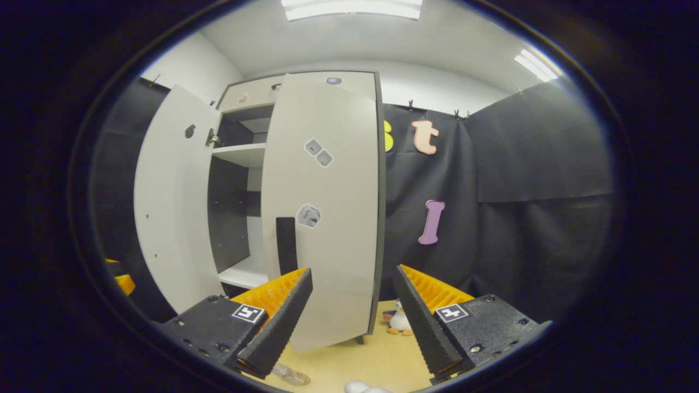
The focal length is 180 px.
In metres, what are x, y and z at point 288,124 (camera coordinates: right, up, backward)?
(-0.150, 0.214, -0.375)

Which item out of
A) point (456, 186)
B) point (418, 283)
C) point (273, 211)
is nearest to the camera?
point (418, 283)

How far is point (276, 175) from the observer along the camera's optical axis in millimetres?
369

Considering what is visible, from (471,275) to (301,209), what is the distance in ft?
4.110

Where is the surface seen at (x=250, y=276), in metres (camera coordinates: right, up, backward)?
(-0.334, -0.293, -0.471)

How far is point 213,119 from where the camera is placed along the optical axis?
0.337 metres

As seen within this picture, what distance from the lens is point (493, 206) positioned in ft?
2.602

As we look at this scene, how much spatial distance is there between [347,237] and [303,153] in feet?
0.798

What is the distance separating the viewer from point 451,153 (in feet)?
3.035

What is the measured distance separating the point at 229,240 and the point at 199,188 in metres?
0.264

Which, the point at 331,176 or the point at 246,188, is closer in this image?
the point at 331,176

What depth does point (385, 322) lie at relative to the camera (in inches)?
24.90

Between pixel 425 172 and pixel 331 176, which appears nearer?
pixel 331 176

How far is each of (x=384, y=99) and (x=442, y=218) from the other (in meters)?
0.939

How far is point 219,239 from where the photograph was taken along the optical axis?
44.1 centimetres

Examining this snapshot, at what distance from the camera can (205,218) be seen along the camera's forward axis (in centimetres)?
37.4

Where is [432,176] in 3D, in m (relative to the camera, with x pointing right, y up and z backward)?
(0.493, 0.165, -0.949)

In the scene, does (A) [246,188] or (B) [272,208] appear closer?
(B) [272,208]

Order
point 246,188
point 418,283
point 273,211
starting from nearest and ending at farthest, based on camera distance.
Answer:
point 418,283, point 273,211, point 246,188

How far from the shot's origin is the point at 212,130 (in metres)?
0.346

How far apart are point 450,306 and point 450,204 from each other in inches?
40.53

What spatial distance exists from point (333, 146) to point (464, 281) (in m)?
1.276

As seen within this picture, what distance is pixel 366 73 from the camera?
404 millimetres
